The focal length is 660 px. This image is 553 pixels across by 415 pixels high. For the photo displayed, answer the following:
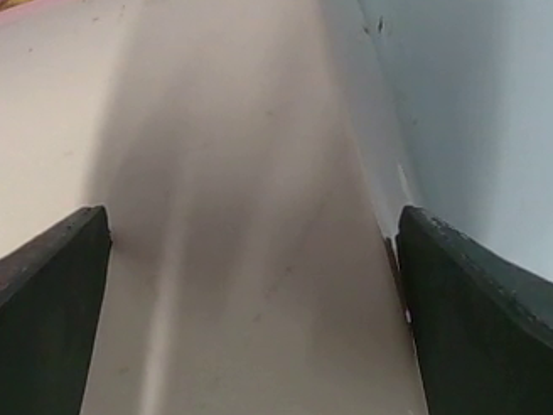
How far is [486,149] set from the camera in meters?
0.363

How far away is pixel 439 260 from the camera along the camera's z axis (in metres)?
0.121

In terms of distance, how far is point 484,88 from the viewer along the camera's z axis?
364 mm

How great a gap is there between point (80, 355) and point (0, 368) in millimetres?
38

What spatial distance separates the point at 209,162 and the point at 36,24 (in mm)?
76

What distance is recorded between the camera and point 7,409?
0.306 ft

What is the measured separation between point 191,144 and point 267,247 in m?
0.029

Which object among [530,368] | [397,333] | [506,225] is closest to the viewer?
[530,368]

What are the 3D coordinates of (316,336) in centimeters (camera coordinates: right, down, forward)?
(0.8, 2.7, 14.1)

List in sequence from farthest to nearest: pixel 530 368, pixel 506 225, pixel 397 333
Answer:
pixel 506 225 > pixel 397 333 > pixel 530 368

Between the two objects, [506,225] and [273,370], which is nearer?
[273,370]

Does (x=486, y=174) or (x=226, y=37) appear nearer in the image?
(x=226, y=37)

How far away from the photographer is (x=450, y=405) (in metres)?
0.117

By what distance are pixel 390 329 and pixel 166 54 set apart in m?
0.081

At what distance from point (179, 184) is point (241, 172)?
15 mm

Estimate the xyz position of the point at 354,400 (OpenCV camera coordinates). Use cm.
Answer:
(1.6, 4.0, 14.1)

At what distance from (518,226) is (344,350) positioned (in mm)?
247

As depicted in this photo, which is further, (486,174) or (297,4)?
(486,174)

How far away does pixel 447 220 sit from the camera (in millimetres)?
369

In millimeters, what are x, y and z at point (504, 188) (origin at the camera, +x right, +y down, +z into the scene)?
(123, -11, 360)

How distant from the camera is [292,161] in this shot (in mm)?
143

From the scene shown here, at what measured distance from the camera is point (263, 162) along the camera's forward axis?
0.144 metres

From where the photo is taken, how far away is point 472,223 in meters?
0.365
